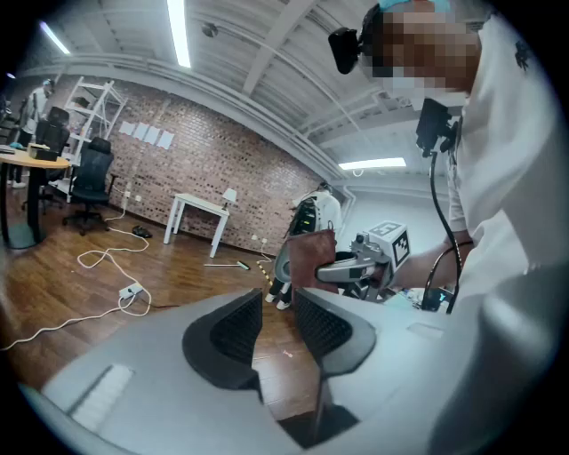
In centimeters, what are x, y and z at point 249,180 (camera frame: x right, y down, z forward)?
(-60.0, -80.3, 227.4)

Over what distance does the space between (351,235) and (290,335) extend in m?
2.544

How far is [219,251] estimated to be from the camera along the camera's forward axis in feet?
6.871

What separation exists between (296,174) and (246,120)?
138.4cm

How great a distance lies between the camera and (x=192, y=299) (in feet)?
3.053

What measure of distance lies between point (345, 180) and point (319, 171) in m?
0.623

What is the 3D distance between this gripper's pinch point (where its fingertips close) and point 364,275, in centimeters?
13.2

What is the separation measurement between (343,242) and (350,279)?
3180 millimetres

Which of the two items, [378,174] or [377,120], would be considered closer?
[377,120]

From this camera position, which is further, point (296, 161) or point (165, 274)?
point (296, 161)

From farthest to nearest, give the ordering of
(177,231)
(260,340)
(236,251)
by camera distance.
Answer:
(236,251) > (177,231) > (260,340)

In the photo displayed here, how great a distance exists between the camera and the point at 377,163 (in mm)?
1520

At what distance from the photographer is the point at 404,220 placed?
2.031 meters

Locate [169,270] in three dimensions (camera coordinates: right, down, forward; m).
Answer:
(-1.158, 0.455, 1.087)

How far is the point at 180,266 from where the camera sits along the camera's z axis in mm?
1257

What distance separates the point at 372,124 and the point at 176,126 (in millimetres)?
2855

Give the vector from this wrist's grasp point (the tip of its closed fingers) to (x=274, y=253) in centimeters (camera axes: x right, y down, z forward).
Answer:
(-20.5, 55.7, 279.1)

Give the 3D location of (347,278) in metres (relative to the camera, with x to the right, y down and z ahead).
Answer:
(0.091, 0.075, 0.174)

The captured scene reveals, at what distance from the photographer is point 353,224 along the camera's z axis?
2.945 m

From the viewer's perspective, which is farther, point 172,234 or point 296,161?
point 296,161

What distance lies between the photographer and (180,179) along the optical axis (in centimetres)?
176.3

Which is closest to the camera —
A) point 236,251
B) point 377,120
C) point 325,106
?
point 377,120

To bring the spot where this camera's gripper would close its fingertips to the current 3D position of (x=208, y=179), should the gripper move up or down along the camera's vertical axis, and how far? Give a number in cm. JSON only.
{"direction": "up", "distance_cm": 82.2}

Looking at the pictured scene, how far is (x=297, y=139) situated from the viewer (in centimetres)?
208.6

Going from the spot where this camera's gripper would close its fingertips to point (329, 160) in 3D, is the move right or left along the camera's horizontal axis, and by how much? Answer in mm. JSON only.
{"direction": "right", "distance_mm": 875}

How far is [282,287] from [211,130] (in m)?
2.560

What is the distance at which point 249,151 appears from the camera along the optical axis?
212.6cm
